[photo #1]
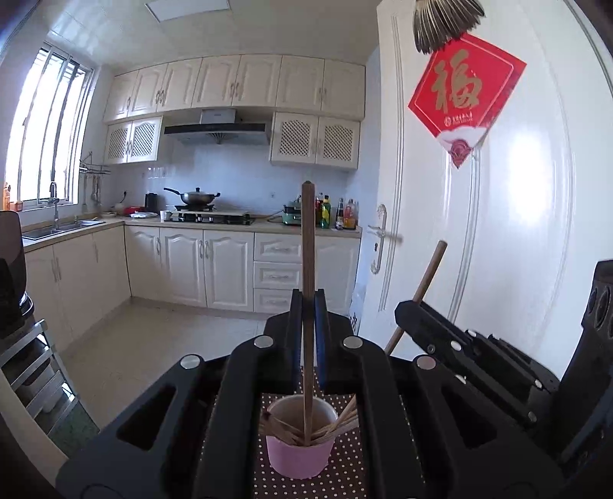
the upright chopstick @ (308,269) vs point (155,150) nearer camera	The upright chopstick @ (308,269).
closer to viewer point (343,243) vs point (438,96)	Point (438,96).
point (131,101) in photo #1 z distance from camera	1.5 m.
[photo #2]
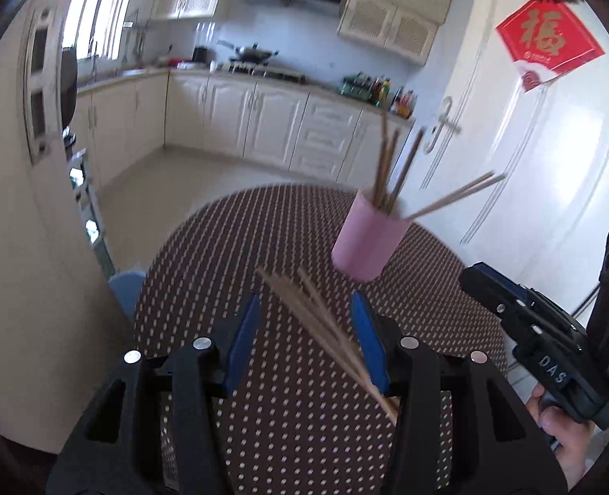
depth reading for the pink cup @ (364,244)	0.3 m.
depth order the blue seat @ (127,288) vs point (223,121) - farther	Point (223,121).
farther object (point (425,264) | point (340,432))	Point (425,264).
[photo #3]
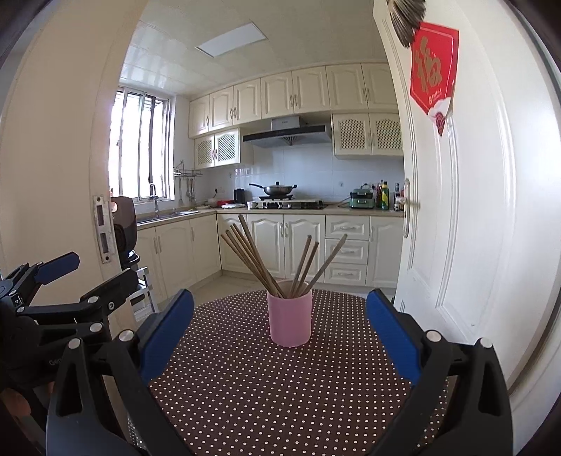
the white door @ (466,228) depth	0.4 m.
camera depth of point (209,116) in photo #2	1.7 m.
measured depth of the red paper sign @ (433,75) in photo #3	0.4 m.
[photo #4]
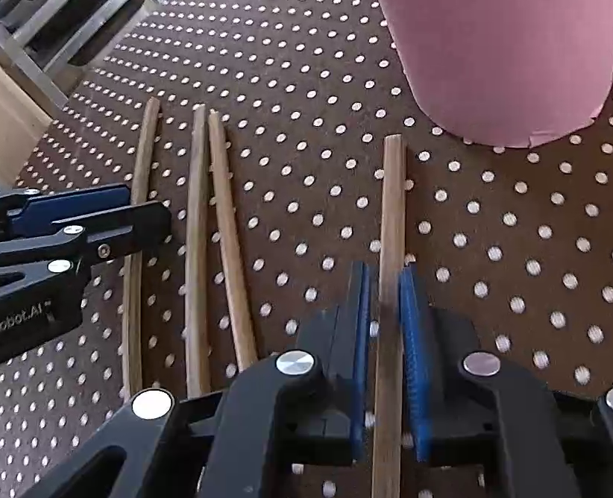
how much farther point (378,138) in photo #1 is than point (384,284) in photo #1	0.8 m.
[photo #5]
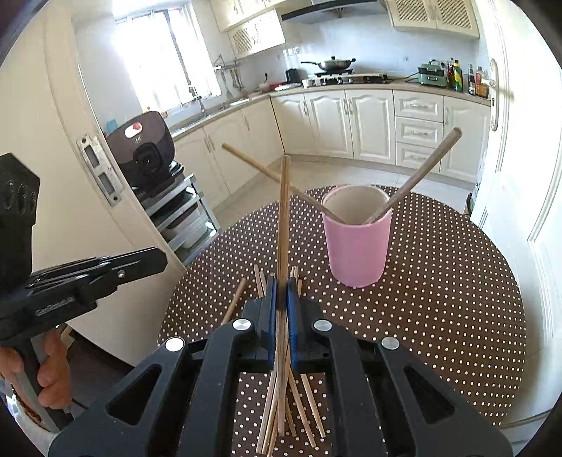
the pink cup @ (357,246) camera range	0.2 m.
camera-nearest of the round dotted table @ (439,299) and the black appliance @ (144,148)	The round dotted table.
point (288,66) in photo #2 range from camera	1.7 m.
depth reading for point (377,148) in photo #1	1.6 m.
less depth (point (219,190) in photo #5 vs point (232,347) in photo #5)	Point (232,347) in photo #5.
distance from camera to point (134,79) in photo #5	1.3 m.
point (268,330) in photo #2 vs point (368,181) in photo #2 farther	Point (368,181) in photo #2.
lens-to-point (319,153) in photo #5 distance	2.1 m.
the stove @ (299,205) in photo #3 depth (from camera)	2.2 m.
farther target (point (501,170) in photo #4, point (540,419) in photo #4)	Point (501,170) in photo #4.
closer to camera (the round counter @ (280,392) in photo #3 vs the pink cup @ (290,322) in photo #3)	The round counter.
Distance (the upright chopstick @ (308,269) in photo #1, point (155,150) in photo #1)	2.3 m.
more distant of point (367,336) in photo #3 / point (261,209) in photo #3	Point (261,209) in photo #3.
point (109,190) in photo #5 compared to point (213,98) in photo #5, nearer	Point (109,190) in photo #5.
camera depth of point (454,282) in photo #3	0.4 m.
